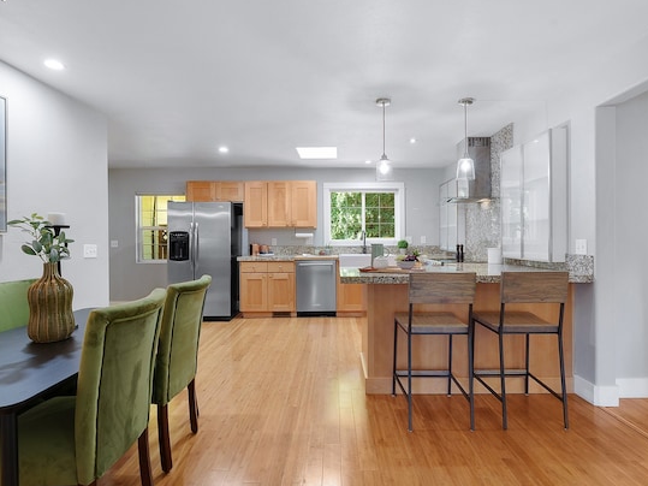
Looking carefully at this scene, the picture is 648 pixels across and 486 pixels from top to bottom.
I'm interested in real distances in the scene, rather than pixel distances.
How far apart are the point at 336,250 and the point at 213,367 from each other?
3219 millimetres

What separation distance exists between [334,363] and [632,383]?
91.8 inches

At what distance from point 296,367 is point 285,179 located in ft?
11.7

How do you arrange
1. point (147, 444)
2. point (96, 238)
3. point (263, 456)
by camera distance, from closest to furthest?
1. point (147, 444)
2. point (263, 456)
3. point (96, 238)

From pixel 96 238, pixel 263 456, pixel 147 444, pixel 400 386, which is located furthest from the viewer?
pixel 96 238

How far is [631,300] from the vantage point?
8.88 ft

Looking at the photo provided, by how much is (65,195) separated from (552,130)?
400 cm

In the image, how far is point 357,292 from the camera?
5688 millimetres

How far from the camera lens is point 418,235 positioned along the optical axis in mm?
6386

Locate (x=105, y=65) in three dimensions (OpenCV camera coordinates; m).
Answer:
(-1.52, -1.23, 2.70)

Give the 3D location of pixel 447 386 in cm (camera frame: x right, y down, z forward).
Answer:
(94, 109, 287)

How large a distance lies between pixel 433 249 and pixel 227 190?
3.50 meters

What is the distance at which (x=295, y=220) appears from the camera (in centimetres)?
610

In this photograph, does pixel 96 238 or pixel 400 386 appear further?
pixel 96 238

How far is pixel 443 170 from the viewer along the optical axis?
6.32m

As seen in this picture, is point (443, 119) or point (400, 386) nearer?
point (400, 386)

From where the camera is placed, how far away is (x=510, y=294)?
236 centimetres

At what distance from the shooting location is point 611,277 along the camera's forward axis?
8.57ft

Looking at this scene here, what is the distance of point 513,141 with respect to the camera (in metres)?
3.90

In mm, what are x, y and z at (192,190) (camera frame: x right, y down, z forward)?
(-2073, -831, 6126)

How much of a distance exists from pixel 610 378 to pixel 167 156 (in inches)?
221

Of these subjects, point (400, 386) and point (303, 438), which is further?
point (400, 386)

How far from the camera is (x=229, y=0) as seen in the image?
1.97 m
